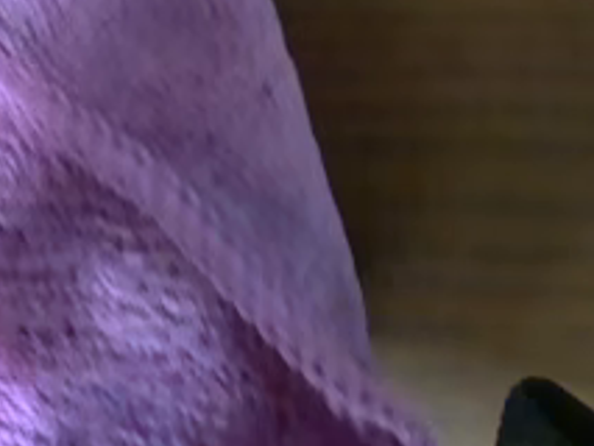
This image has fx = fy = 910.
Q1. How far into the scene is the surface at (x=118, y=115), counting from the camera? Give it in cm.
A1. 9.8 centimeters

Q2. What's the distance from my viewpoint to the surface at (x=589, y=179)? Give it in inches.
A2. 4.3 inches

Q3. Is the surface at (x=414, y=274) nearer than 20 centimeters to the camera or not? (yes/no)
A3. yes

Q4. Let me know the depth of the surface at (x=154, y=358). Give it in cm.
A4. 10.6 centimeters

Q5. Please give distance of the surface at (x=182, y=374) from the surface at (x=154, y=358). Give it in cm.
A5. 0.4 centimeters

